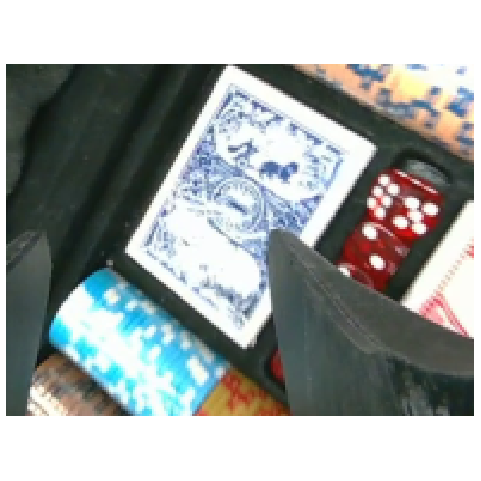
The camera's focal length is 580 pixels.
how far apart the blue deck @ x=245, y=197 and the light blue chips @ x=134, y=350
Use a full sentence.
The distance of the blue deck @ x=245, y=197 from the light blue chips @ x=134, y=350 is about 72 millimetres.

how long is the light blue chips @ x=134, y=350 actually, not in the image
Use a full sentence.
The span of the light blue chips @ x=134, y=350 along its longest direction is 65 millimetres.

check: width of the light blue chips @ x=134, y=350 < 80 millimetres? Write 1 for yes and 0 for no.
1

